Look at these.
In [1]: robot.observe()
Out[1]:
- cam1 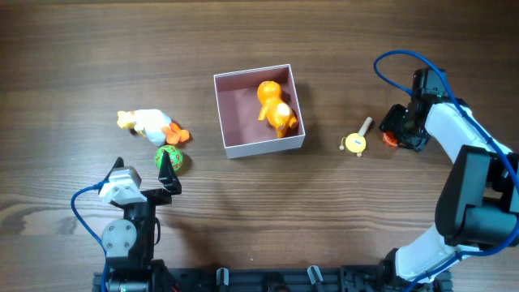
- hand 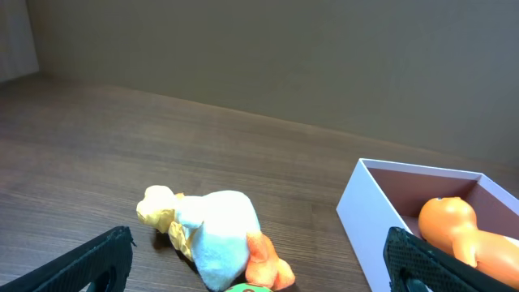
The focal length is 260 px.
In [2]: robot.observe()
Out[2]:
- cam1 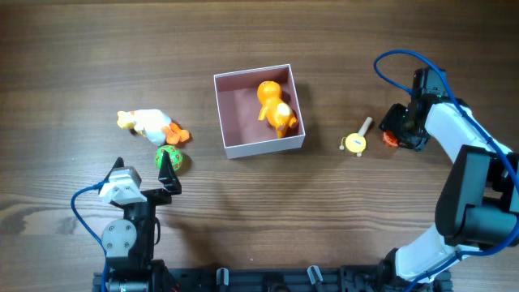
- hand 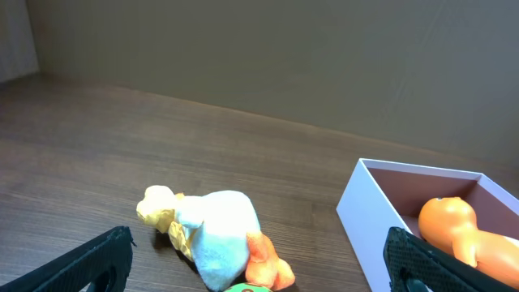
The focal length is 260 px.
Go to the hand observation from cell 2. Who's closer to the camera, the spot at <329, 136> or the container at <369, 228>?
the container at <369, 228>
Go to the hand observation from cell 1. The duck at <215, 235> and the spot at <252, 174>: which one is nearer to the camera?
the duck at <215, 235>
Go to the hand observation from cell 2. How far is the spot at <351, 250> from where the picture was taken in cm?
about 32.6 centimeters
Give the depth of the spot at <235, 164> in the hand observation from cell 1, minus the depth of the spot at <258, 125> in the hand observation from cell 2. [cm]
-13.9 centimeters
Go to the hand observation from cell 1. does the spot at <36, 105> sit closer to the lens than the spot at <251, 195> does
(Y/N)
N
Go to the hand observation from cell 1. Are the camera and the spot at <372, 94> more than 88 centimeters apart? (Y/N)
N
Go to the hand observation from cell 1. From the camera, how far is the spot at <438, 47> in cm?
about 52.8 centimeters
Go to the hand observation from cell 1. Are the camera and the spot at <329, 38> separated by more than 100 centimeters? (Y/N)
N
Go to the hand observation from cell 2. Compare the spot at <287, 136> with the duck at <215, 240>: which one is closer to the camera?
the duck at <215, 240>
